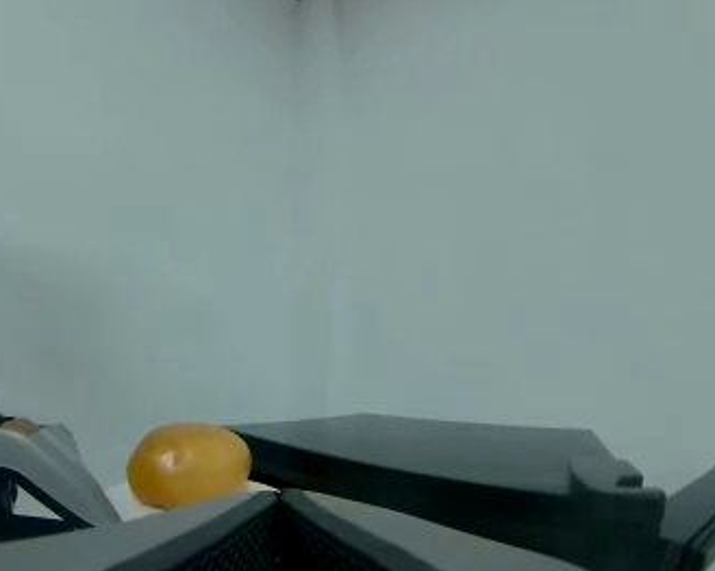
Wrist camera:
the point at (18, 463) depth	98 mm
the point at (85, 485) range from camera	119 mm
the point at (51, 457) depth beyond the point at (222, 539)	52 mm
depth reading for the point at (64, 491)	107 mm
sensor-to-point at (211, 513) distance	72 mm
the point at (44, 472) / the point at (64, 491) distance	15 mm
